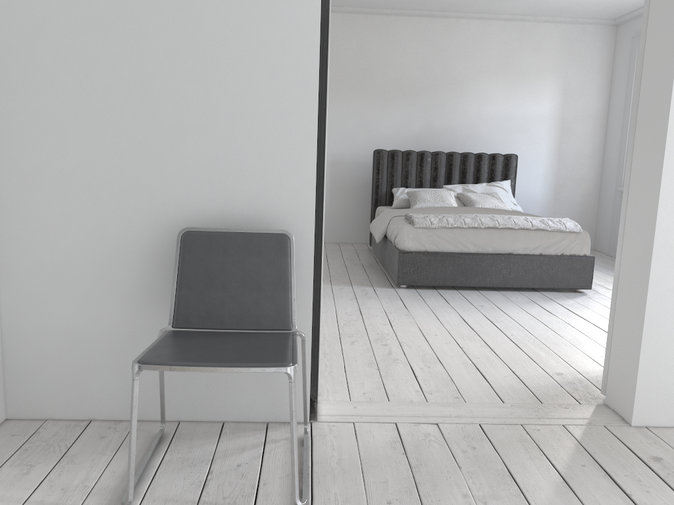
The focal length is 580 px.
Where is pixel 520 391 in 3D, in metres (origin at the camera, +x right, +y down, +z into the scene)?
(0.87, 0.67, 2.75)

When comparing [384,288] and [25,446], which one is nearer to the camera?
[25,446]

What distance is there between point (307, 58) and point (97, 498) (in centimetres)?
163

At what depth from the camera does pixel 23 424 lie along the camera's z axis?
2261 millimetres

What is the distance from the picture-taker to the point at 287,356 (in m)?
1.78

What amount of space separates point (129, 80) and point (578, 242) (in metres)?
3.91

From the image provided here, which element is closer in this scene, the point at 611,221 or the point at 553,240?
the point at 553,240

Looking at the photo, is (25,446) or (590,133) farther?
(590,133)

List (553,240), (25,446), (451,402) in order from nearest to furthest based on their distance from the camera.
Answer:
1. (25,446)
2. (451,402)
3. (553,240)

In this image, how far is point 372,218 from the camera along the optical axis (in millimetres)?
6770

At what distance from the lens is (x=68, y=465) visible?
198cm

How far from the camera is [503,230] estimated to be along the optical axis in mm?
4802

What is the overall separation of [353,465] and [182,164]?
1.26 meters

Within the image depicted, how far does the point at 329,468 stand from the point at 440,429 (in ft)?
1.80

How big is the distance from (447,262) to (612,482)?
2889 mm

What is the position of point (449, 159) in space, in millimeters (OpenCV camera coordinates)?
(1295, -1045, 6694)

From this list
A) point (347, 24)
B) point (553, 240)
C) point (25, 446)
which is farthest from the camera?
point (347, 24)

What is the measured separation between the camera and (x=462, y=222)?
15.7 feet

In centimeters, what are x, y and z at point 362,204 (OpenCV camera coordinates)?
(32, -57, 724)

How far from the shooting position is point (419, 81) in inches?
277

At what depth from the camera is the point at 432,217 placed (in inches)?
193

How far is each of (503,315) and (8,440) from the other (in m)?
3.10

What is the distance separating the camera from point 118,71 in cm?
211
